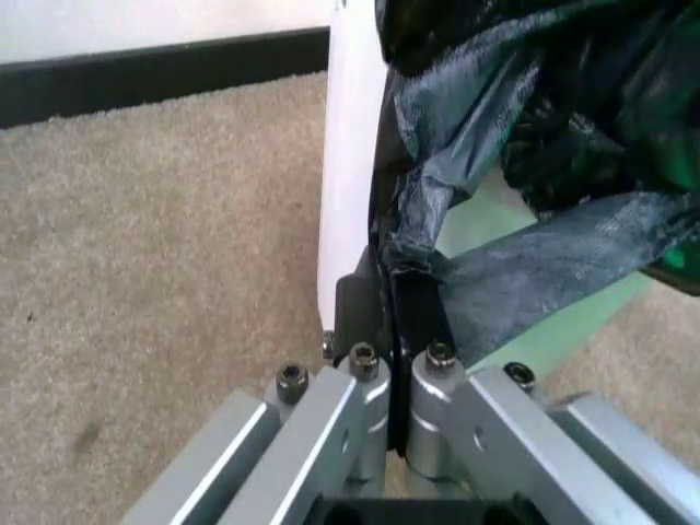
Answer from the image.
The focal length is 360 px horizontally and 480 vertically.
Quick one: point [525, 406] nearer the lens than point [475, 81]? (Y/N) Y
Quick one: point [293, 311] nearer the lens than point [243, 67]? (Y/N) Y
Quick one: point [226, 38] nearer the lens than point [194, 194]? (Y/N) N
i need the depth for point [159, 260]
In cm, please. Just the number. 32.6
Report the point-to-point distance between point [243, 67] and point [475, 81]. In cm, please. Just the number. 44.9
